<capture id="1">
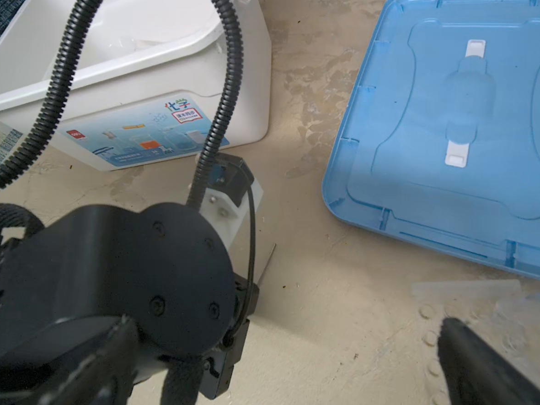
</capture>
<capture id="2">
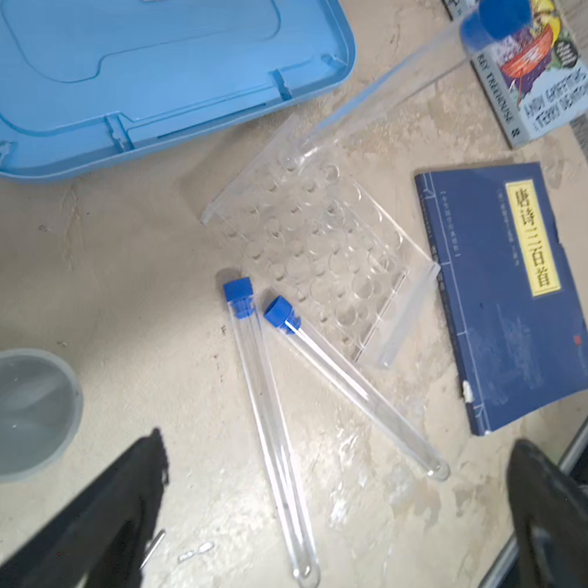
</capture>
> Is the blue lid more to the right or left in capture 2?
Left
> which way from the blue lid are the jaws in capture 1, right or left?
Left
